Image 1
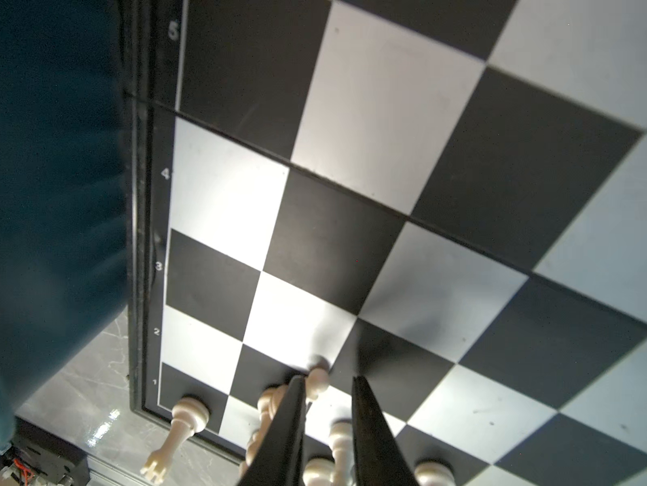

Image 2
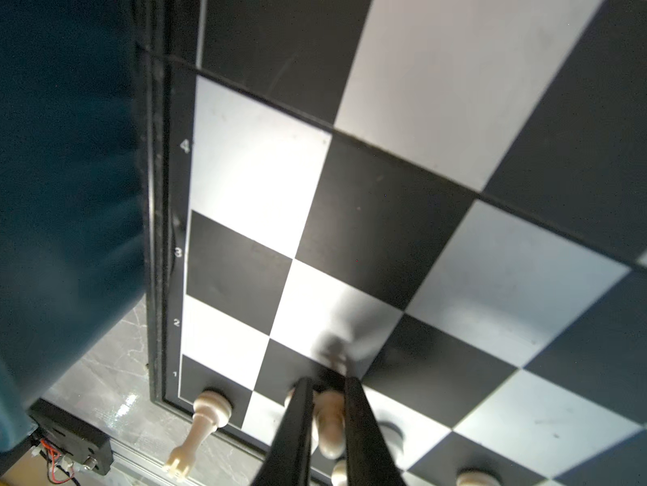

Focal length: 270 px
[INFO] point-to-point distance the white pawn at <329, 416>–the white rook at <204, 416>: 66 millimetres
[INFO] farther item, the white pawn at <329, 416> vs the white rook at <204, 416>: the white rook
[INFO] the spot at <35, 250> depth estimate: 69 millimetres
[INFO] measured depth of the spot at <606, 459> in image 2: 83 millimetres
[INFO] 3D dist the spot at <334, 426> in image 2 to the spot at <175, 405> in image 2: 102 millimetres
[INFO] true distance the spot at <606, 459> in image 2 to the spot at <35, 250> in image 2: 170 millimetres
